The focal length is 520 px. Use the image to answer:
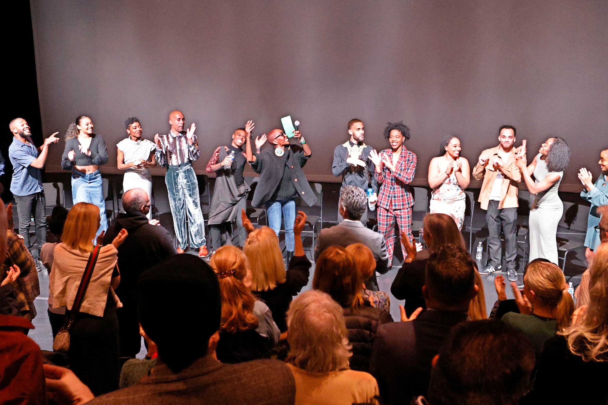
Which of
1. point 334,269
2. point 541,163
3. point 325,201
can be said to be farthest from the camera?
point 325,201

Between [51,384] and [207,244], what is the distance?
567 centimetres

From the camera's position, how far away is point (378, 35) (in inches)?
292

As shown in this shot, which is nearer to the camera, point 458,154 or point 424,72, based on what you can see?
point 458,154

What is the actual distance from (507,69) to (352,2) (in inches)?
91.6

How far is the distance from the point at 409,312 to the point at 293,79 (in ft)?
18.0

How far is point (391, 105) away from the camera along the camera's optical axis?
7548 millimetres

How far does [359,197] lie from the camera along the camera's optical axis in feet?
12.3

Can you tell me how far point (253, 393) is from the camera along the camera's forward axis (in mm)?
1120

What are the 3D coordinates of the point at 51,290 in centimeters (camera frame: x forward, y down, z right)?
(270, 46, -132)

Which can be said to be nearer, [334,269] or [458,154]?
[334,269]

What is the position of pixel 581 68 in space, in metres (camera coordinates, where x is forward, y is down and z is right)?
(6.87, -1.76, 3.63)

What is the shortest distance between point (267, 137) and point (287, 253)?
1347 mm

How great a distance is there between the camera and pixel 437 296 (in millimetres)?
1920

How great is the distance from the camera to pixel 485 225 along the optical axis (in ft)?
23.6

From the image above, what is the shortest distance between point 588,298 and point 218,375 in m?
1.95

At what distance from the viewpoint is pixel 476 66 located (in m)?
7.20

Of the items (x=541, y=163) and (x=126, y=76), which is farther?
(x=126, y=76)

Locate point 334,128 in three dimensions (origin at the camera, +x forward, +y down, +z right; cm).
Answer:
(781, -111, 46)

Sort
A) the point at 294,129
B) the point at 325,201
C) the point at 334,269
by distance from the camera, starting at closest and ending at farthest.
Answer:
1. the point at 334,269
2. the point at 294,129
3. the point at 325,201

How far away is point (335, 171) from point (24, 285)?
3.75 meters

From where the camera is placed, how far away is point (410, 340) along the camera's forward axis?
6.19 ft

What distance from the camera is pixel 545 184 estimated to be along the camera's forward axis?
16.8 feet
